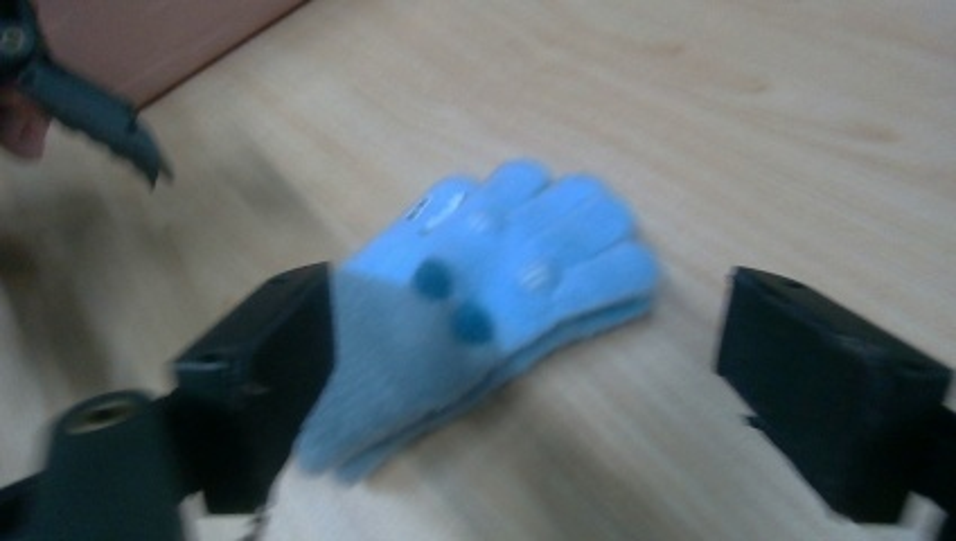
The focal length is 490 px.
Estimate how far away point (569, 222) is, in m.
0.17
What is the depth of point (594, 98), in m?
0.22
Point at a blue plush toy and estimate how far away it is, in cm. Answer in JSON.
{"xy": [508, 269], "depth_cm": 16.5}
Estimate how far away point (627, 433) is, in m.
0.15
